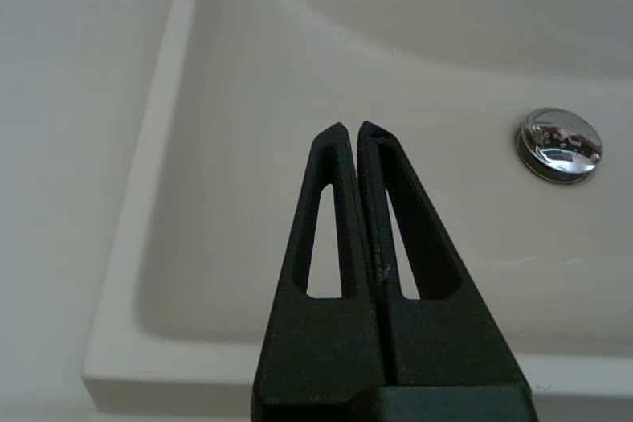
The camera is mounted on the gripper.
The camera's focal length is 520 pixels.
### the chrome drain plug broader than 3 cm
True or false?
True

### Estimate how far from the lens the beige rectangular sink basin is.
43.7 cm

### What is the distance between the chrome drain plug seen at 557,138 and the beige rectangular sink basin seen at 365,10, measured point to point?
19.3 cm

